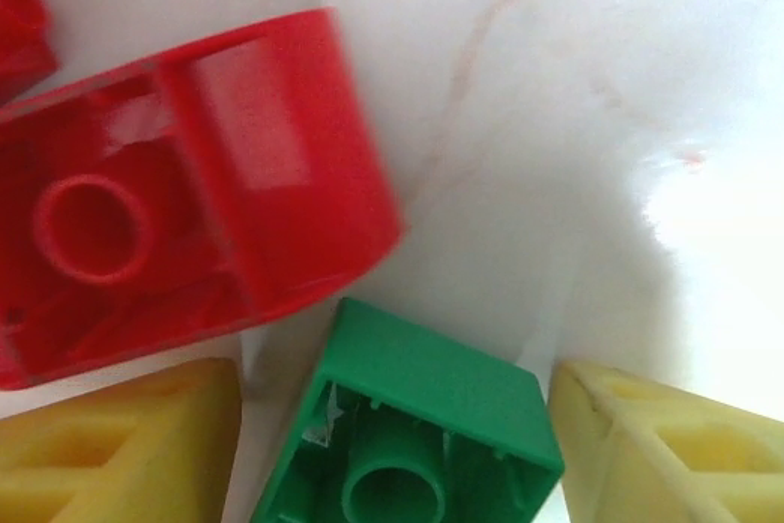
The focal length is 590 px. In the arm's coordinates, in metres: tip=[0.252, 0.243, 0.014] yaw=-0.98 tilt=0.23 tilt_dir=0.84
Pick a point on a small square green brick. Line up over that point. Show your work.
Small square green brick: at (403, 451)
Where the gripper would land: (402, 391)
Offset right in the image: about 0.002 m
Offset up in the image: about 0.006 m, ignoring height (the point only appears below the landing spot because of the viewpoint)
Image right, in the arm's axes = (cos(yaw), sin(yaw)) = (cos(-0.98), sin(-0.98)) = (0.557, -0.830)
Image up, in the arm's axes = (-sin(yaw), cos(yaw)) = (0.830, 0.557)
Move = offset right * image right + offset up * image up = 0.002 * (0.557, -0.830) + 0.006 * (0.830, 0.557) = (0.006, 0.002) m
New position = tip + move = (0.252, 0.243) + (0.006, 0.002) = (0.258, 0.245) m
Distance to move = sqrt(0.006^2 + 0.002^2) = 0.006 m
Lined up already (within 0.02 m)? 0.006 < 0.02, so yes
